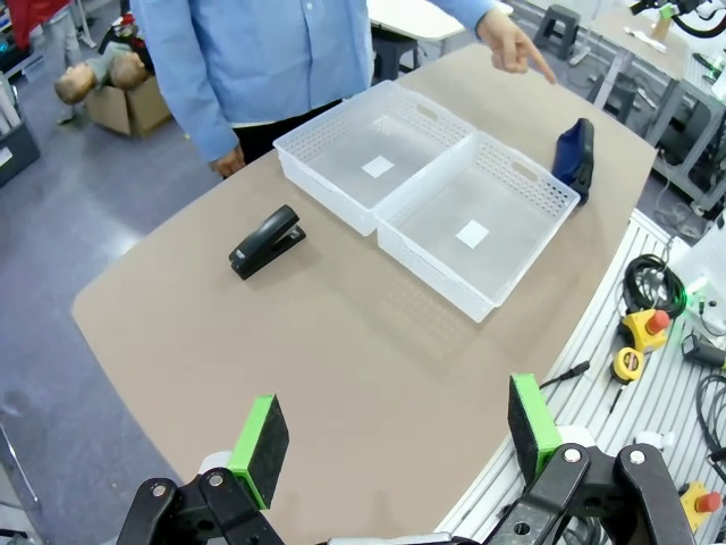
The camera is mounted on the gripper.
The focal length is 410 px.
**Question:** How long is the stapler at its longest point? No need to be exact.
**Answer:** 12 cm

